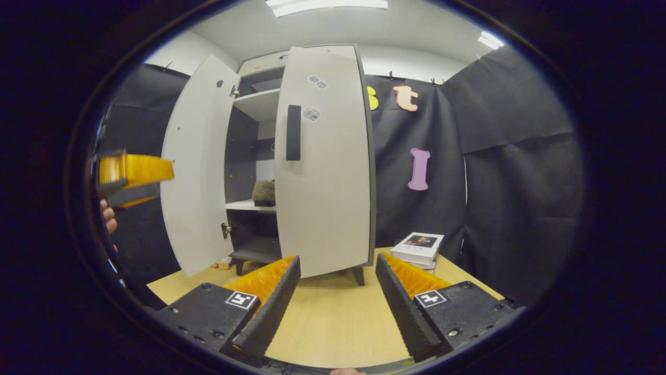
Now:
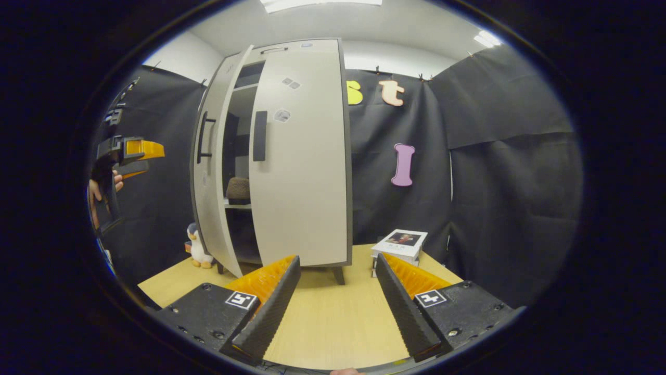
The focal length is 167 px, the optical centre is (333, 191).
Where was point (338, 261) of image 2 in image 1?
[361, 263]
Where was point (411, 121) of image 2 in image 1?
[426, 126]
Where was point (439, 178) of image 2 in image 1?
[454, 182]
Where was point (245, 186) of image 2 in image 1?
[271, 188]
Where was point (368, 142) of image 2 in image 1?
[385, 147]
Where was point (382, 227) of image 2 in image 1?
[399, 231]
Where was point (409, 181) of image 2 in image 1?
[425, 185]
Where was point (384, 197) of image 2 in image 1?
[401, 201]
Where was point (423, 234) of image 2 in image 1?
[440, 237]
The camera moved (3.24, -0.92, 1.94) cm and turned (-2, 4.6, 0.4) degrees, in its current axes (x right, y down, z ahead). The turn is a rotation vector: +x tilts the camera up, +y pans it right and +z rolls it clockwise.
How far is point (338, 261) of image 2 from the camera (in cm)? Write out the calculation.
Match in image 1: (361, 263)
Lens distortion: too large to triangulate
Depth ≈ 45.9 cm
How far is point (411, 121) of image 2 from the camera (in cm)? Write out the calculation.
Match in image 1: (426, 126)
Lens distortion: too large to triangulate
Depth ≈ 93.1 cm
